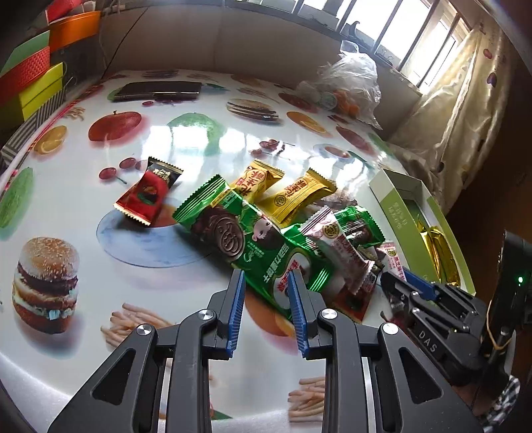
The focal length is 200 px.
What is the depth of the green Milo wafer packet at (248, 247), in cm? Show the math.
Physical size ≈ 4.3 cm
Endpoints: (234, 266), (270, 222)
Size in the image = √((270 − 234)² + (266 − 222)²) = 57 px
Depth = focal length × physical size / size in the image = 200 × 4.3 / 57 = 15.1 cm
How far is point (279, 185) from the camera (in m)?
0.217
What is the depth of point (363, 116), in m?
0.427
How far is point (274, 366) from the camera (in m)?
0.117
